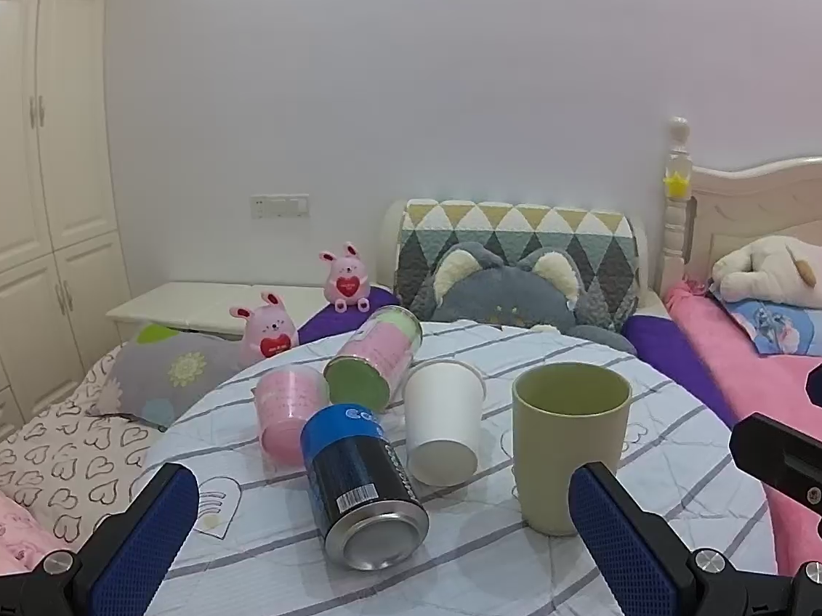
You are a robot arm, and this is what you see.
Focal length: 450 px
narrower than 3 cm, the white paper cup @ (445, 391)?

Nope.

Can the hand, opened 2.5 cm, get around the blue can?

Nope.

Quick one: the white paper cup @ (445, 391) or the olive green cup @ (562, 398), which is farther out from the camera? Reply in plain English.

Ranking the olive green cup @ (562, 398) and the white paper cup @ (445, 391) by depth, the farther comes out as the white paper cup.

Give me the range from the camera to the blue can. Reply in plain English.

The distance from the camera to the blue can is 23.5 cm.

